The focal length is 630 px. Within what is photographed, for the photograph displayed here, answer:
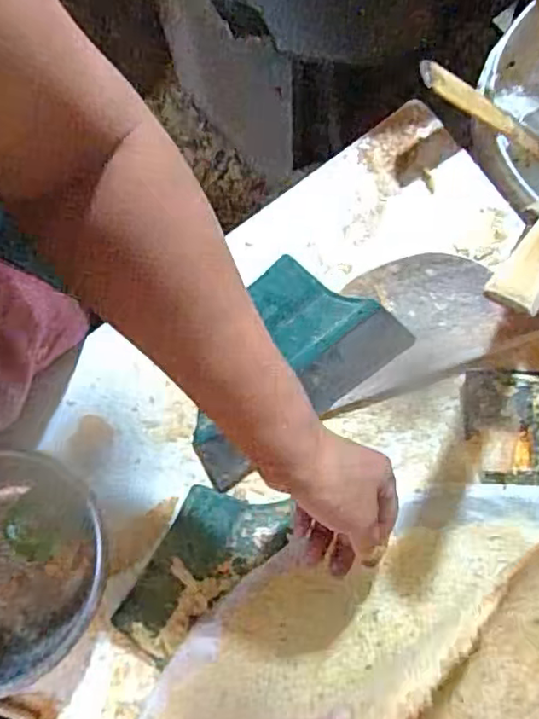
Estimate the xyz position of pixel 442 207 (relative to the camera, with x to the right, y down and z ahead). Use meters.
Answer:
(0.154, -0.136, 0.539)

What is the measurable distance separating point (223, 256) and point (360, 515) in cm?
18.7

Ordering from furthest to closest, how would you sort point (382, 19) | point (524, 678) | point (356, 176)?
point (382, 19), point (356, 176), point (524, 678)

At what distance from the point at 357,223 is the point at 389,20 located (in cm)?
30.4

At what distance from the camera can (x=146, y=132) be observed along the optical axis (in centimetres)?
29.3

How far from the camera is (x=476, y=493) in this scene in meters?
0.51

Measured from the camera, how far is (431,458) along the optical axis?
52.5cm

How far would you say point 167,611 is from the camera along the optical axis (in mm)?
542

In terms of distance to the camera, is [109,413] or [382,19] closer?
[109,413]

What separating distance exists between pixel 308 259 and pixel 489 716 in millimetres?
381

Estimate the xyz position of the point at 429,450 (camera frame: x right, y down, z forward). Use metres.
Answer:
(0.134, 0.074, 0.527)

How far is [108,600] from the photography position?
549 mm

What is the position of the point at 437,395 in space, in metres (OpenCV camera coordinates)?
(0.143, 0.029, 0.527)

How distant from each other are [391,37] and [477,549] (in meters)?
0.57

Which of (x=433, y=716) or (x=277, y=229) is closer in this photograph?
(x=433, y=716)

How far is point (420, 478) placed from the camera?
524 mm

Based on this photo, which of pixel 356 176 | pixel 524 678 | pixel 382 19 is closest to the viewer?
pixel 524 678

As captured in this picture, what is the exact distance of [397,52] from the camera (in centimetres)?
73.7

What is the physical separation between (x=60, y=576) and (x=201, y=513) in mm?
119

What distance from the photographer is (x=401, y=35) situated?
703 millimetres

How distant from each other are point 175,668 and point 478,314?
36.6 centimetres

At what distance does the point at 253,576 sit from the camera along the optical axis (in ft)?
1.73

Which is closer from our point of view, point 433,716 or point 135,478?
point 433,716
